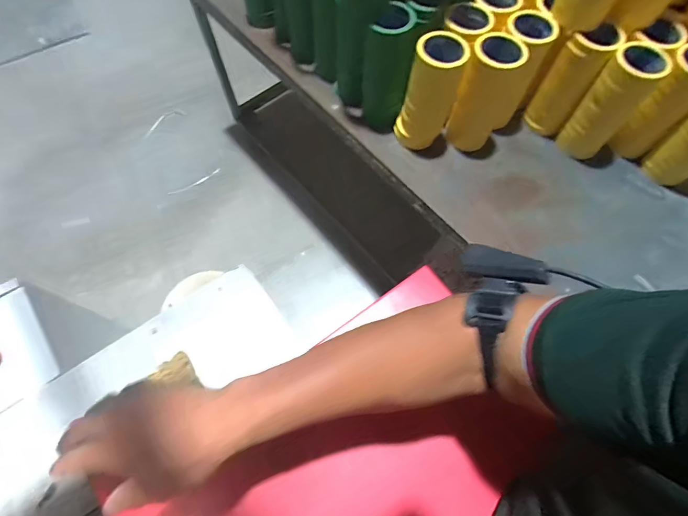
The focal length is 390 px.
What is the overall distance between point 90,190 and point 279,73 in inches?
45.73

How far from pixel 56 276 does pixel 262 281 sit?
792 mm

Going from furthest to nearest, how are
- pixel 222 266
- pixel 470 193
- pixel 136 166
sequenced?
1. pixel 136 166
2. pixel 222 266
3. pixel 470 193

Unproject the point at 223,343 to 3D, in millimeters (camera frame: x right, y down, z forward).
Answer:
(-192, 135, 618)

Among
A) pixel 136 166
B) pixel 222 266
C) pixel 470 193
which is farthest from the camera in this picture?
pixel 136 166

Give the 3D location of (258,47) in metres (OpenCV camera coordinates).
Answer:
(-0.245, -0.603, 1.113)

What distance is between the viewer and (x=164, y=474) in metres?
0.29

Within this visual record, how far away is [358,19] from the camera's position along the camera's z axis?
756 millimetres

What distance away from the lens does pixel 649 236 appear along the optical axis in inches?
35.86

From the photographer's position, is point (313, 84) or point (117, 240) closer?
point (313, 84)

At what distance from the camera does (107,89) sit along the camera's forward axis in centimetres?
195.9

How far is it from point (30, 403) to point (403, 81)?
2.822 ft

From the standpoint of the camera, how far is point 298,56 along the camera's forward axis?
3.409 ft

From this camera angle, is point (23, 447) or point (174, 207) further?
point (174, 207)

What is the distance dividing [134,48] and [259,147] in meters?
0.89

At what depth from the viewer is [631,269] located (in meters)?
0.98

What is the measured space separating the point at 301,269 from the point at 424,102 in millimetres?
894

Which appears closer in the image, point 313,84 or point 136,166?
point 313,84

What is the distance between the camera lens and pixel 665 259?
0.93 m

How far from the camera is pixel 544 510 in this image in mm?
315

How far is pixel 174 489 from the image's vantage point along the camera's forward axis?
29.6cm

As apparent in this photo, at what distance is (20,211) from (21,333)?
1.38m

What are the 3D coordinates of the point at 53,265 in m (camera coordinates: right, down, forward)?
(-1.157, 0.028, 1.548)
